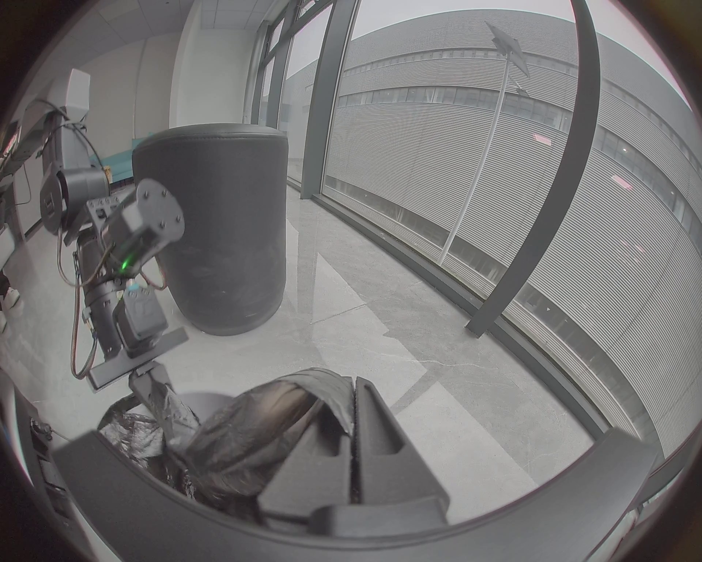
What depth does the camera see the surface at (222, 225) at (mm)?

265mm.

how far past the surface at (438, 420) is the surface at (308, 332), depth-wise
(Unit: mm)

146mm.

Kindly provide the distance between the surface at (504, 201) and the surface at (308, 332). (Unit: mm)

777mm.

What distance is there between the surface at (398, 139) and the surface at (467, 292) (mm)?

792mm.

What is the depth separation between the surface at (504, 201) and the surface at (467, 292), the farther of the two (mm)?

179mm.

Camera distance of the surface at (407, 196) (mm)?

854mm.

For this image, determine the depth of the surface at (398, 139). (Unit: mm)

792mm.

